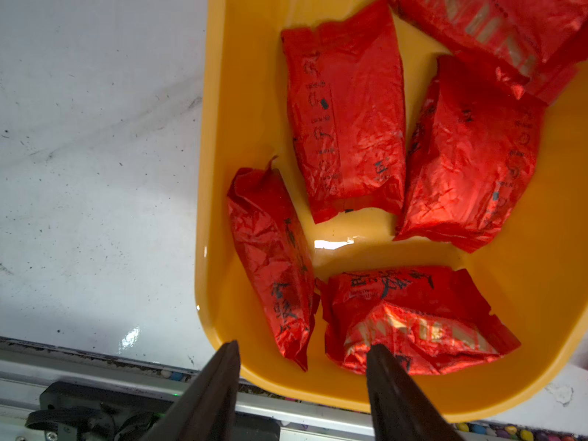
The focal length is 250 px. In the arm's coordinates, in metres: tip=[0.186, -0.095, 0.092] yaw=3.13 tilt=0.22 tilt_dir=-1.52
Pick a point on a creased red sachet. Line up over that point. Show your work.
Creased red sachet: at (266, 228)
Spot straight below the gripper: (306, 320)
Offset right in the picture ≈ -0.015 m
Offset up in the picture ≈ 0.043 m
Picture right, in the arm's axes = (cos(yaw), sin(yaw)) = (cos(3.13), sin(3.13)) = (-1.000, 0.012)
Picture up, in the arm's axes = (-sin(yaw), cos(yaw)) = (-0.012, -1.000)
Move = offset right × picture right + offset up × picture up = -0.015 × (-1.000, 0.012) + 0.043 × (-0.012, -1.000) = (0.014, -0.043) m
Target = tip + move = (0.186, -0.095) + (0.014, -0.043) = (0.200, -0.138) m
Distance to move = √(0.014² + (-0.043)²) = 0.045 m
Already lined up (within 0.02 m)? 0.045 ≥ 0.02, so no
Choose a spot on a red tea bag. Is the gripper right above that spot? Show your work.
Red tea bag: at (472, 155)
Spot straight below the gripper: (306, 320)
Offset right in the picture ≈ 0.083 m
Offset up in the picture ≈ 0.069 m
Picture right, in the arm's axes = (cos(yaw), sin(yaw)) = (cos(3.13), sin(3.13)) = (-1.000, 0.012)
Picture up, in the arm's axes = (-sin(yaw), cos(yaw)) = (-0.012, -1.000)
Move = offset right × picture right + offset up × picture up = 0.083 × (-1.000, 0.012) + 0.069 × (-0.012, -1.000) = (-0.084, -0.068) m
Target = tip + move = (0.186, -0.095) + (-0.084, -0.068) = (0.102, -0.163) m
Distance to move = √((-0.084)² + (-0.068)²) = 0.108 m
Lined up (within 0.02 m)? 0.108 ≥ 0.02, so no
